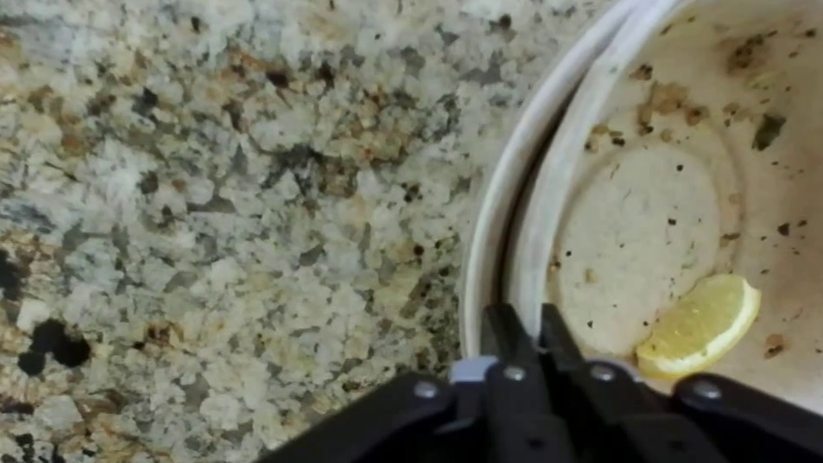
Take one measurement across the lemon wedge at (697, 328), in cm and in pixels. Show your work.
Actual size ~ 2.9 cm
Edge pixels: (674, 302), (721, 356)
Size in pixels = sqrt((721 - 674)**2 + (356 - 302)**2) = 72 px
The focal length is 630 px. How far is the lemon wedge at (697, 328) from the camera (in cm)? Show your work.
Depth = focal length * actual size / size in pixels = 630 * 2.9 / 72 = 25.4 cm
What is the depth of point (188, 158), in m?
0.24
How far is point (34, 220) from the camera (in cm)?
23.7
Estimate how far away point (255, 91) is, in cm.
23.3
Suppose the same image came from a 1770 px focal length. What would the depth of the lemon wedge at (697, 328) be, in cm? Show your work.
Depth = focal length * actual size / size in pixels = 1770 * 2.9 / 72 = 71.3 cm
